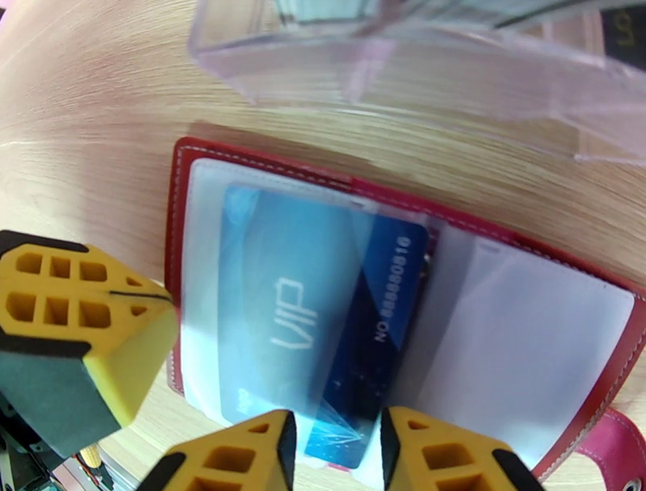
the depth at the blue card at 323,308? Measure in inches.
It's about 3.4in away.
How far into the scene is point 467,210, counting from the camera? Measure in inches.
Looks like 3.1in.
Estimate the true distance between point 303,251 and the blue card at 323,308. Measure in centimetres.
They're about 1.5cm apart.
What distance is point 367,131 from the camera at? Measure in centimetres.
Close to 8.2cm.
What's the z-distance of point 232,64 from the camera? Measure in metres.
0.088m.
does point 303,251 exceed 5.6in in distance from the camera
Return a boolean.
False
